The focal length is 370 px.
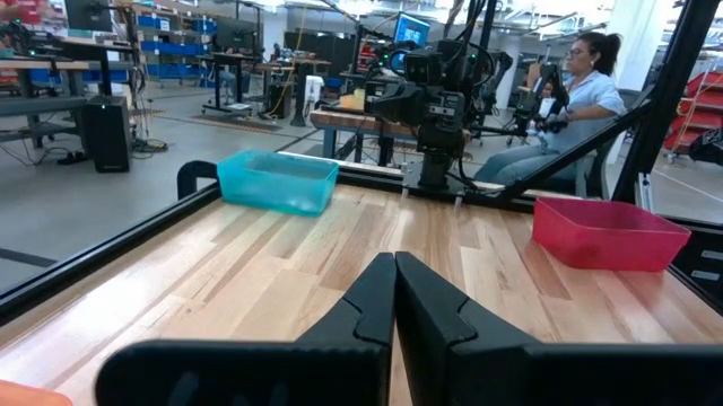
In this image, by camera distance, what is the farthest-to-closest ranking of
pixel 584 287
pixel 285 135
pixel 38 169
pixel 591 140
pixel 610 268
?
pixel 285 135 > pixel 38 169 > pixel 591 140 > pixel 610 268 > pixel 584 287

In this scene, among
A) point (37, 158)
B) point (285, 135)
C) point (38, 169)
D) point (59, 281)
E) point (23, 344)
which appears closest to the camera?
point (23, 344)

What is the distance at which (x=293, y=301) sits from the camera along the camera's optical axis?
1.285 feet

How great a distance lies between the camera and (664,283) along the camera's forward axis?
0.514 metres

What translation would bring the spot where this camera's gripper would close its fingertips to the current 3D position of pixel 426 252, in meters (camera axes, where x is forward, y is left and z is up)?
(0.421, -0.080, -0.047)

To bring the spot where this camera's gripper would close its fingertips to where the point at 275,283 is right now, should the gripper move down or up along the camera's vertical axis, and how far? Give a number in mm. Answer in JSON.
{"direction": "down", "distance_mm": 70}

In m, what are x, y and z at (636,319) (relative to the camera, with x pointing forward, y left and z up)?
(0.424, -0.319, -0.133)

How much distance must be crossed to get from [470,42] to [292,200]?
15.99 inches

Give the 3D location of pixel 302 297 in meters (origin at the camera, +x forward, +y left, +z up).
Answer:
(0.399, 0.067, -0.099)

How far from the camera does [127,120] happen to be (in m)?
3.056

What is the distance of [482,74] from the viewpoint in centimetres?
66.2

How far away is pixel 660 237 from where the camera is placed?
1.678ft

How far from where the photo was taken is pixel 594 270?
52.8 cm

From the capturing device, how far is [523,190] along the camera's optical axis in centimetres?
72.1

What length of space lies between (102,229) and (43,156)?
5.839 ft

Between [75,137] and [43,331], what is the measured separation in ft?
13.708

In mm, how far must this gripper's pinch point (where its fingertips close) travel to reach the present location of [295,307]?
297

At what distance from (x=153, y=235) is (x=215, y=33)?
516.3cm

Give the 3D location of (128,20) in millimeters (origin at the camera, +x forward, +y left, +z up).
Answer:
(3777, 2461, 1940)

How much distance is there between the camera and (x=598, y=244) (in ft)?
1.681

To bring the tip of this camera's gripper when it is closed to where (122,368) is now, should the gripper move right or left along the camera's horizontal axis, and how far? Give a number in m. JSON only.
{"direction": "left", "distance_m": 0.033}

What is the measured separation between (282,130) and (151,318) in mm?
4961

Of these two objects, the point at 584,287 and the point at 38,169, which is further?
the point at 38,169

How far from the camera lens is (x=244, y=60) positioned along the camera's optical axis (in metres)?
4.896

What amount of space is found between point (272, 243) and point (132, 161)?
3.502 m

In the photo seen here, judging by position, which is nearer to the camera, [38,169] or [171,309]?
[171,309]

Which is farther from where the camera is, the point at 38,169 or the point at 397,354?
the point at 38,169
